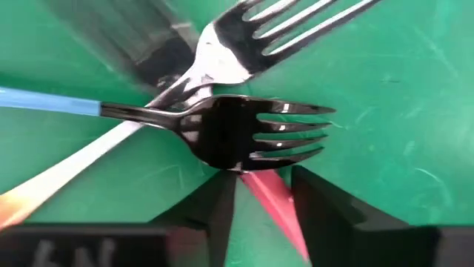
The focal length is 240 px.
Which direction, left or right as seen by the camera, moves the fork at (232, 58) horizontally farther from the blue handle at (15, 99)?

right

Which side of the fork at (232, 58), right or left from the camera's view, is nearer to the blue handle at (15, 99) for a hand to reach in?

left

